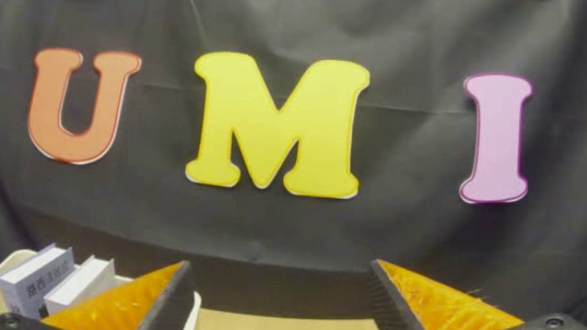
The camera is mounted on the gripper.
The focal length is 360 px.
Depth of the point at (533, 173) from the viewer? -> 67.3 centimeters
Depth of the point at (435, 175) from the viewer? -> 69.7 centimeters
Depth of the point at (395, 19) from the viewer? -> 69.5 centimeters
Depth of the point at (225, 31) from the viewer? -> 72.4 centimeters
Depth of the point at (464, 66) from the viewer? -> 68.1 centimeters
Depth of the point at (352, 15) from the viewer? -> 70.1 centimeters
